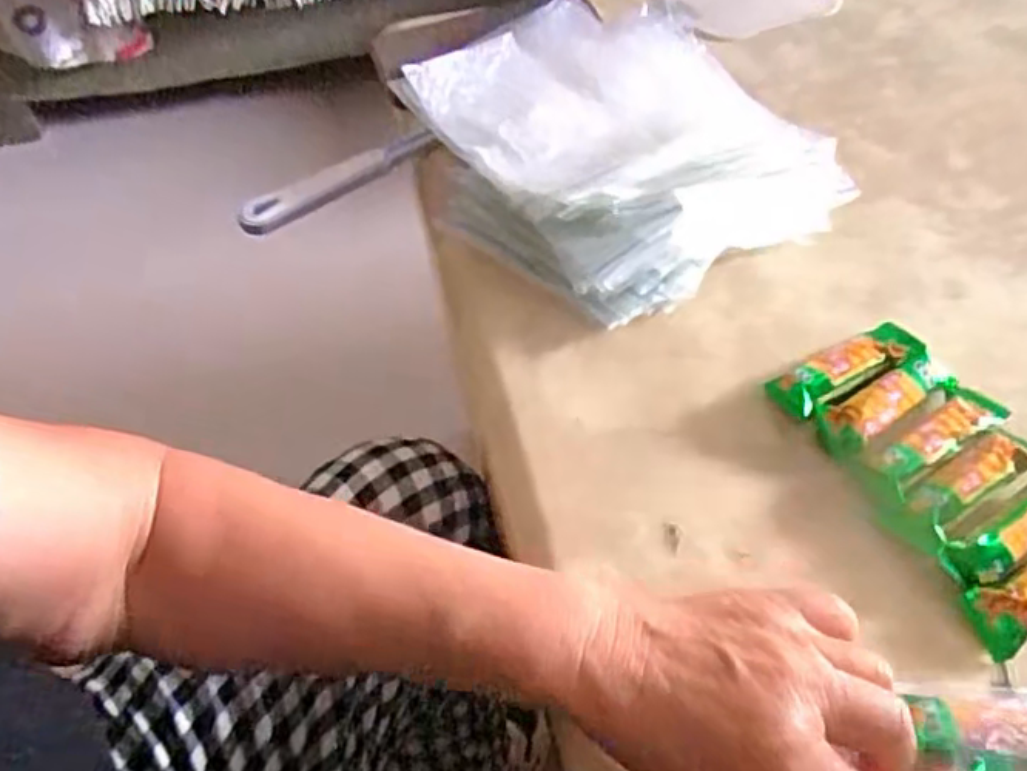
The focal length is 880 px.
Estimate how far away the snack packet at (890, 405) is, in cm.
46.1
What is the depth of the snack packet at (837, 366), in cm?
47.7
